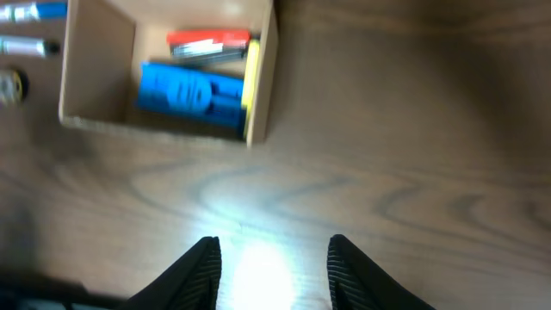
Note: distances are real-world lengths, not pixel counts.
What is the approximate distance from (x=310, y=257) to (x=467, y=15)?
34.6 centimetres

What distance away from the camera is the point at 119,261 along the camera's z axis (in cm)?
37.7

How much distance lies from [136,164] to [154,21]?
0.182 m

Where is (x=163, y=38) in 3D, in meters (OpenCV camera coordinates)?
(-0.141, -0.148, 0.357)

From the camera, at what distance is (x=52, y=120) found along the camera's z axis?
0.376 meters

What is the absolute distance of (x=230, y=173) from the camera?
0.358 meters

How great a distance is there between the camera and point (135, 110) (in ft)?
1.195

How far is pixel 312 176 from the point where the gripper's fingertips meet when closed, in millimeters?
259

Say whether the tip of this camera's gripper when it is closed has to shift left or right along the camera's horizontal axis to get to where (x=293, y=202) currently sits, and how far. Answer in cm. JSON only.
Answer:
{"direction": "right", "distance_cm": 2.6}

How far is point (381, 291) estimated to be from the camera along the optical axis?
61 mm

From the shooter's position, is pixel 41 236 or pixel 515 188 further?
pixel 41 236

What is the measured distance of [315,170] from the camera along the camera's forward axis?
348 millimetres

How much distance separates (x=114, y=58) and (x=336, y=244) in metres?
0.349

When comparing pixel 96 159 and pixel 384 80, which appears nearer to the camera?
pixel 384 80

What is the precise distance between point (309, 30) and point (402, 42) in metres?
0.112

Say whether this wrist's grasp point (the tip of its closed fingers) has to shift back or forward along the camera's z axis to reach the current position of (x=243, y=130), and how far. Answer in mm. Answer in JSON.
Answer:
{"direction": "forward", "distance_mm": 239}

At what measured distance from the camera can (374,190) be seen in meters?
0.343

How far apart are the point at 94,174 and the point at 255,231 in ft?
0.756

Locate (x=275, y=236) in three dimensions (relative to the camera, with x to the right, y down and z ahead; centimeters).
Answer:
(0.4, 10.5, 35.6)

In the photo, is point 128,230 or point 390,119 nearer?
point 390,119

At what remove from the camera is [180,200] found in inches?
14.38

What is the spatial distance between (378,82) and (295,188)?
0.536ft

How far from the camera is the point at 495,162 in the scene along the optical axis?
32.8 cm

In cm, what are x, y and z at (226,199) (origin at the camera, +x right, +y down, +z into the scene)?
(-5.9, 5.8, 36.0)

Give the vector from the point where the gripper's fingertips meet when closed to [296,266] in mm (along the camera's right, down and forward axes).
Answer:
(30, 109, 261)
